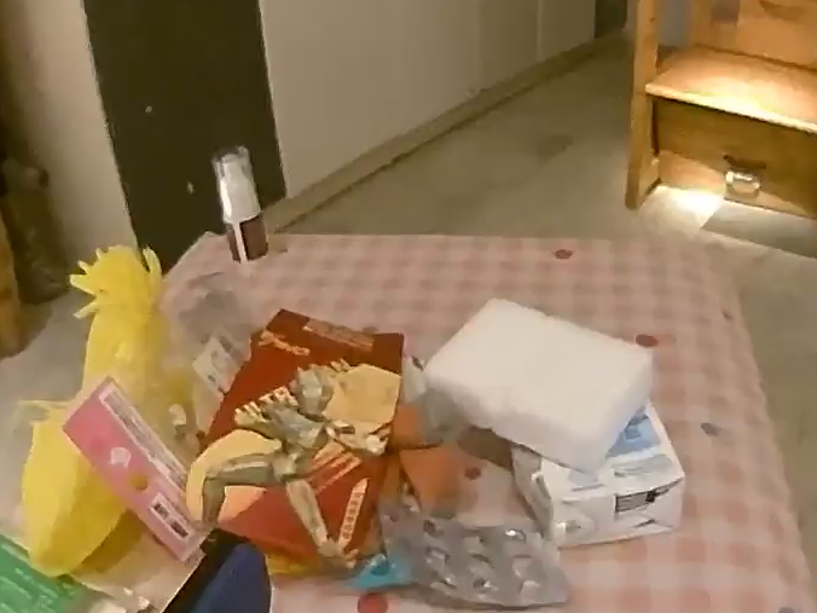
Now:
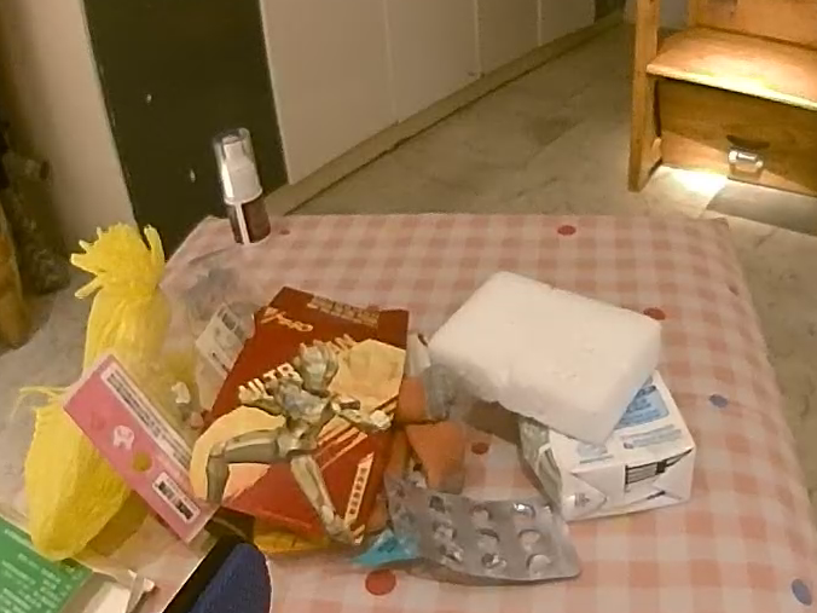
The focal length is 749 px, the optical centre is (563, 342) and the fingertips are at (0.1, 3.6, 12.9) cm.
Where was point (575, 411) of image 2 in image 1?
[567, 439]
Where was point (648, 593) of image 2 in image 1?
out of view
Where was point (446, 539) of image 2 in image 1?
[438, 564]
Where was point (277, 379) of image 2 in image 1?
[273, 402]
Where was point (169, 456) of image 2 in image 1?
[166, 477]
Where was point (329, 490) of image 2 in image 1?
[323, 513]
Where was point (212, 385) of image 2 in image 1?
[208, 407]
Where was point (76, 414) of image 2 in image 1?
[74, 433]
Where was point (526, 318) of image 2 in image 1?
[521, 346]
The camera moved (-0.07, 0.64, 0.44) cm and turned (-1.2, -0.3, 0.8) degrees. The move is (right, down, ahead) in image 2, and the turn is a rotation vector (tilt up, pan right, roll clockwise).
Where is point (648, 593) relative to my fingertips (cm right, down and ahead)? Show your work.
Same point in image 1: out of view, so can't triangulate
Depth by eye: about 32.4 cm
Right of the camera: about 3.9 cm
Down from the camera: about 11.3 cm
Offset = (right, down, depth) - fingertips = (3.9, 11.3, 32.4) - (0.1, 3.6, 12.9) = (3.8, 7.7, 19.5) cm
Between the fingers? no
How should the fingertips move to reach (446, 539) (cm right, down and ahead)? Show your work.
Same point in image 1: (438, 564)
Lens distortion: too large to triangulate
Depth by eye: about 32.3 cm
Right of the camera: about -5.2 cm
Down from the camera: about 8.8 cm
Offset = (right, down, depth) - fingertips = (-5.2, 8.8, 32.3) - (0.1, 3.6, 12.9) = (-5.3, 5.2, 19.4) cm
Between the fingers? no
